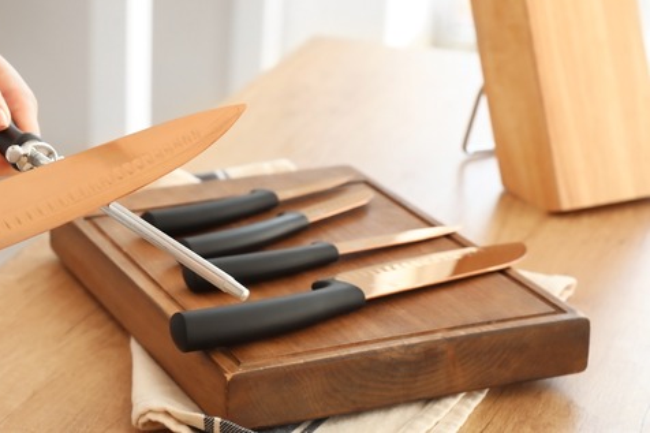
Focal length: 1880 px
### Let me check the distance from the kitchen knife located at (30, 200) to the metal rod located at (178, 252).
0.3ft.

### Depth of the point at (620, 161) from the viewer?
4.6ft.

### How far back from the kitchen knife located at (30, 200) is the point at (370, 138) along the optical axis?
1.6ft.

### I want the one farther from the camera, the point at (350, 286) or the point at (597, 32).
The point at (597, 32).

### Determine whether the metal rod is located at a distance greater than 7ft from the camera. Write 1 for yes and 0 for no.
0

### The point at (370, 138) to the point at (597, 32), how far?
0.8ft.

